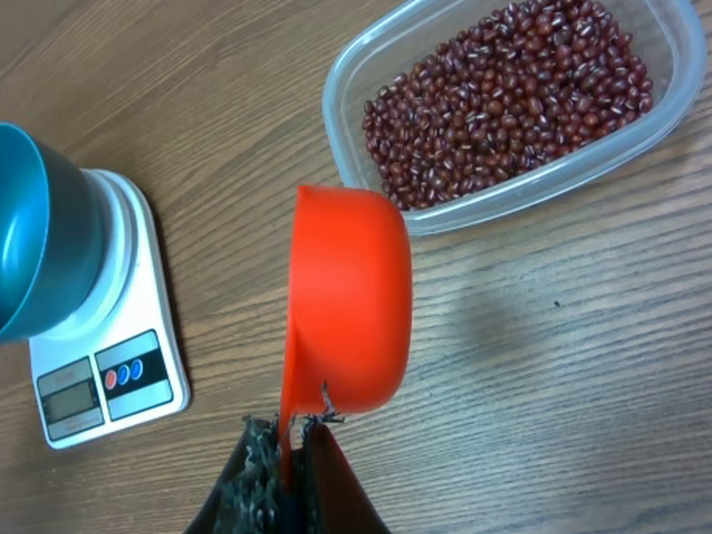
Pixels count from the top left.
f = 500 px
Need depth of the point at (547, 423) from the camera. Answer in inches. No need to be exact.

11 inches, roughly.

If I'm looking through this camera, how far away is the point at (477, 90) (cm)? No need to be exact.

The point at (477, 90) sits about 27 centimeters away.

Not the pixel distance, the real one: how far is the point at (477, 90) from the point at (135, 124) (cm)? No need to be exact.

About 31 centimeters.

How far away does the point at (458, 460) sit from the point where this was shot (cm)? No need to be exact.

29 centimeters.

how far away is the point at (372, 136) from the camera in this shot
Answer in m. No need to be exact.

The camera is 0.29 meters from the point at (372, 136).

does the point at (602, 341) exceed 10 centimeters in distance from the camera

Yep

